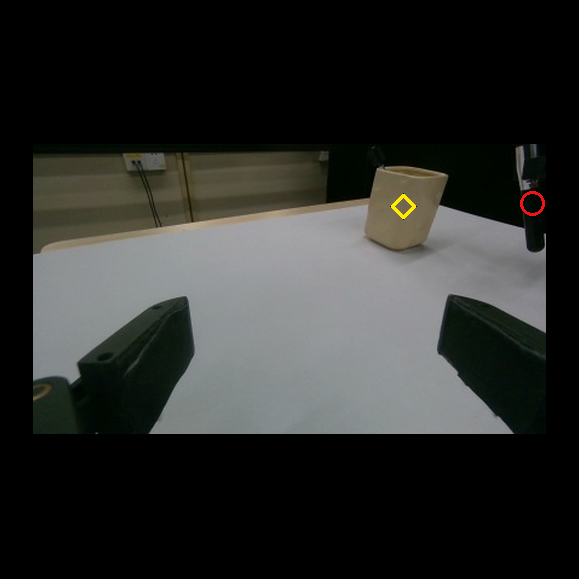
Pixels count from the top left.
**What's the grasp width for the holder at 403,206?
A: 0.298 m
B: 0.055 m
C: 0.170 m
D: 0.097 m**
D

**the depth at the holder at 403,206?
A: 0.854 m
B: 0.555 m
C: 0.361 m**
C

